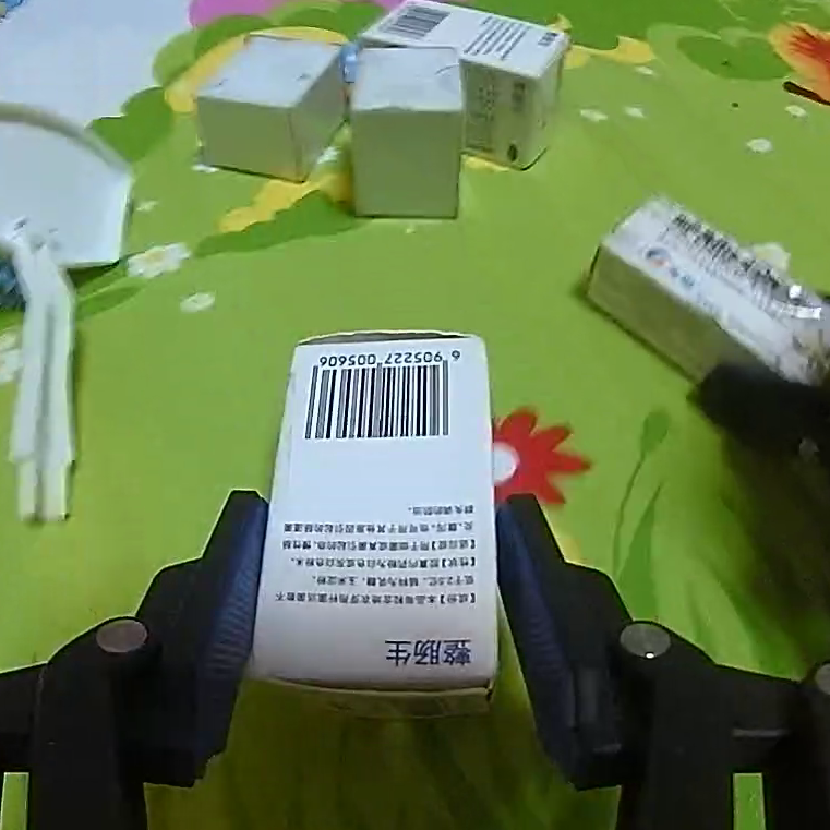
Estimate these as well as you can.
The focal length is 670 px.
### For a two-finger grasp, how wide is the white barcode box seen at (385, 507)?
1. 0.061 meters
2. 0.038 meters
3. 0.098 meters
2

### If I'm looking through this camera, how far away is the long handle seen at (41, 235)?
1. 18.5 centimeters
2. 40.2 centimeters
1

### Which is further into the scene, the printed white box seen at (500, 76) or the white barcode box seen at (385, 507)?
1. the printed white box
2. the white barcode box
1

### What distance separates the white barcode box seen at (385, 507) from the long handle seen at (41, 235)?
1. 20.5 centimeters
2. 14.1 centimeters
2

